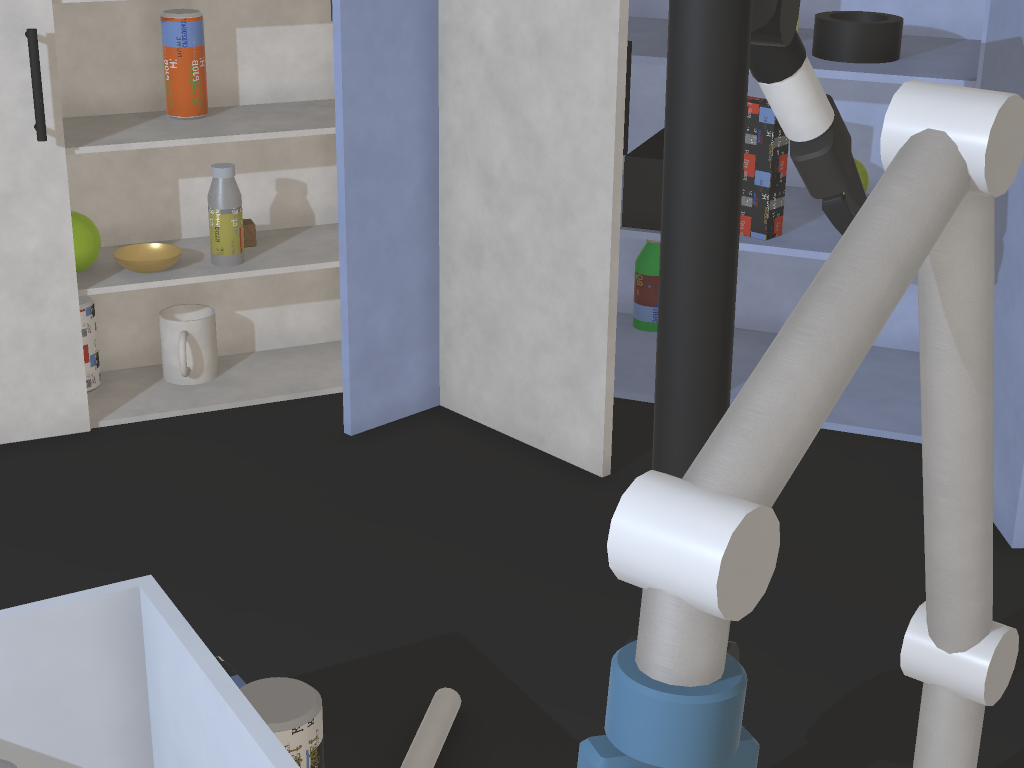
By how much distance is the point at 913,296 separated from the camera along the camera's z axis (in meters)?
2.259

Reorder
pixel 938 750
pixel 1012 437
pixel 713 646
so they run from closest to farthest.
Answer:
pixel 713 646
pixel 938 750
pixel 1012 437

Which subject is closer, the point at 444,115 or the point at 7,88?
the point at 7,88

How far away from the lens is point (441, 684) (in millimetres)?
1455

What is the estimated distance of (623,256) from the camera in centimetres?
239.9

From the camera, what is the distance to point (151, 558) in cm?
167.9

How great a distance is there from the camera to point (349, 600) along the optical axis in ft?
5.248

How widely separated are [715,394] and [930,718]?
0.346m

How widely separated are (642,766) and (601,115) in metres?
1.030

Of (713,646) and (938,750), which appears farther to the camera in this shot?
(938,750)

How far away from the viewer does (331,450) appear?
6.398ft

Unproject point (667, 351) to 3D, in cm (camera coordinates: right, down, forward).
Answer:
(10.2, -2.1, 104.4)

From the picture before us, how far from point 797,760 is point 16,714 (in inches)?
25.22

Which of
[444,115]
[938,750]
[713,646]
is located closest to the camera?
[713,646]

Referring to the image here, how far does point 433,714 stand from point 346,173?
29.29 inches

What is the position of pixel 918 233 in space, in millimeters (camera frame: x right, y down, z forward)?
(232, -86, 904)

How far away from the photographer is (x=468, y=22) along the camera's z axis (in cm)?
186.7

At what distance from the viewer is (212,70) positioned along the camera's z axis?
2093 mm

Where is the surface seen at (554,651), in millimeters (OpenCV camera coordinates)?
(41, 255, 1512)

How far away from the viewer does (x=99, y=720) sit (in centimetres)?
118.6

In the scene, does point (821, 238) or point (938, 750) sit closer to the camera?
point (938, 750)

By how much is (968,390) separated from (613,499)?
822 millimetres

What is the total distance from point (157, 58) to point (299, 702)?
111.0cm
